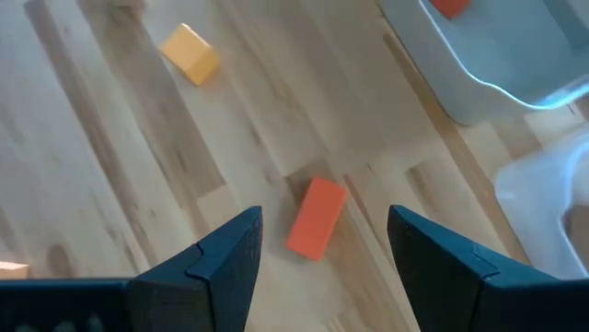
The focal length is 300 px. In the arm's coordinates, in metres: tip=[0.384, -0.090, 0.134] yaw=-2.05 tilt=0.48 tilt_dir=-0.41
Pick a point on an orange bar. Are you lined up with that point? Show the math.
Orange bar: at (316, 219)
Spot straight below the gripper: (320, 210)
Error right in the picture ≈ -0.003 m
Error up in the picture ≈ -0.006 m
Picture right, in the arm's axes = (cos(yaw), sin(yaw)) = (cos(-2.05), sin(-2.05)) = (-0.461, -0.887)
Picture up, in the arm's axes = (-sin(yaw), cos(yaw)) = (0.887, -0.461)
Move = error right × picture right + error up × picture up = -0.003 × (-0.461, -0.887) + (-0.006) × (0.887, -0.461) = (-0.004, 0.005) m
New position = tip + move = (0.384, -0.090) + (-0.004, 0.005) = (0.380, -0.085) m
Length of the move = √((-0.004)² + 0.005²) = 0.006 m
Lined up (within 0.02 m)? 0.006 < 0.02, so yes
